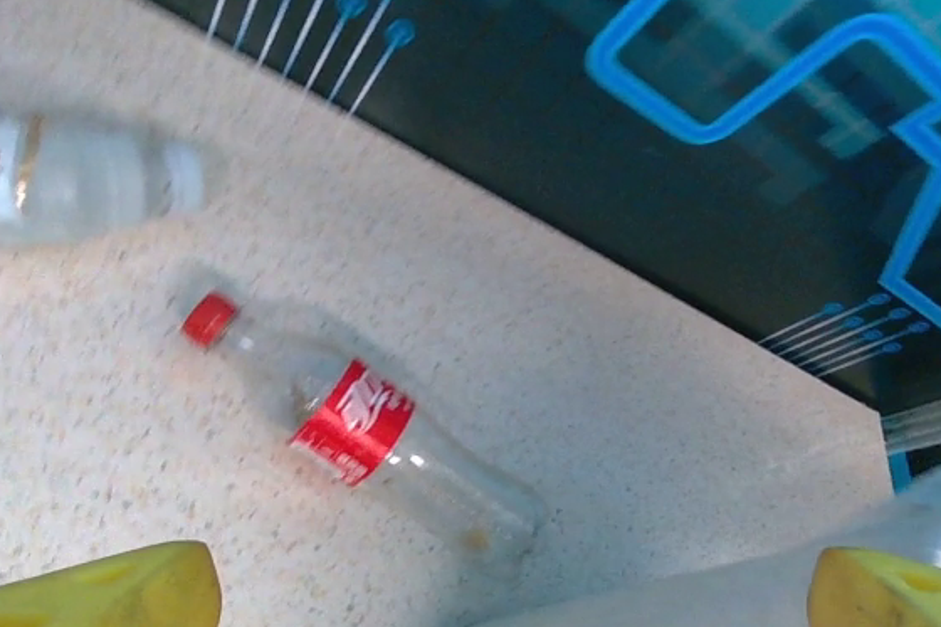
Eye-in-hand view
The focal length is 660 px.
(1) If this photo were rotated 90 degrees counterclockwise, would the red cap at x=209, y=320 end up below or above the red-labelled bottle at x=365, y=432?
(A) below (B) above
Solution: A
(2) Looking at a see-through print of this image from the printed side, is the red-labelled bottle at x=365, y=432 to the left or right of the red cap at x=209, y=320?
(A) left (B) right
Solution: B
